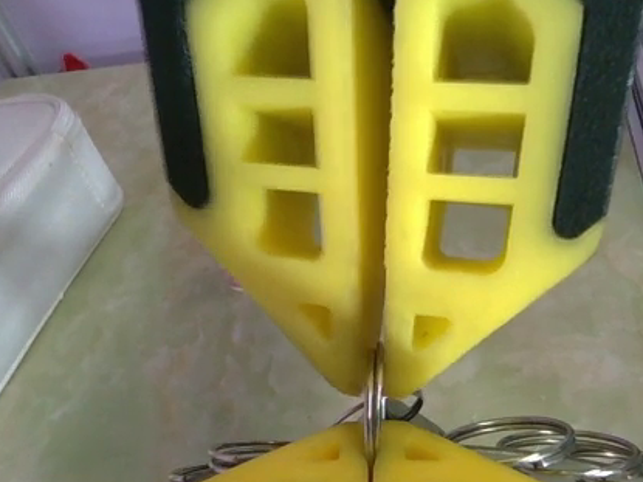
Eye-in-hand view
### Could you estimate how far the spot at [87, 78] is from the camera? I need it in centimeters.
About 72.5 cm from the camera.

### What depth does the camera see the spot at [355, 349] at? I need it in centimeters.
Looks like 8.4 cm.

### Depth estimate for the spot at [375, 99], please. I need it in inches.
Estimated at 3.1 in.

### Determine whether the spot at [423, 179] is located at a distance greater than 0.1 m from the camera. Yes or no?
no

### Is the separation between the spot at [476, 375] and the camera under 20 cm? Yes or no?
no

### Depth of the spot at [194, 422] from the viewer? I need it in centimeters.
Depth: 33.3 cm.

